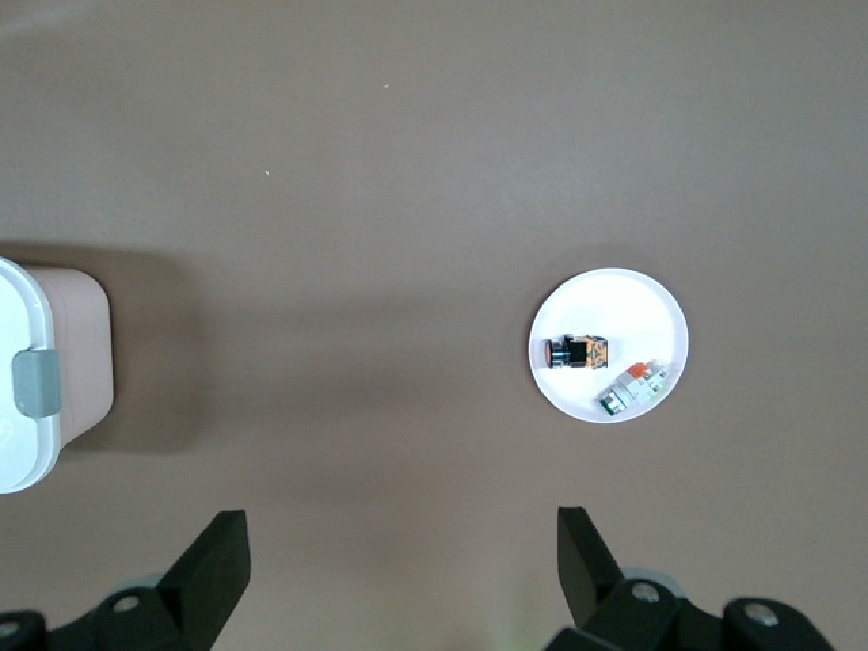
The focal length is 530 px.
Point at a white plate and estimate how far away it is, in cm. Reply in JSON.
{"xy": [621, 305], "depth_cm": 61.2}
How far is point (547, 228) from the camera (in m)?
0.605
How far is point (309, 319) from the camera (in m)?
0.633
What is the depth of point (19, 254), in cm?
63.1
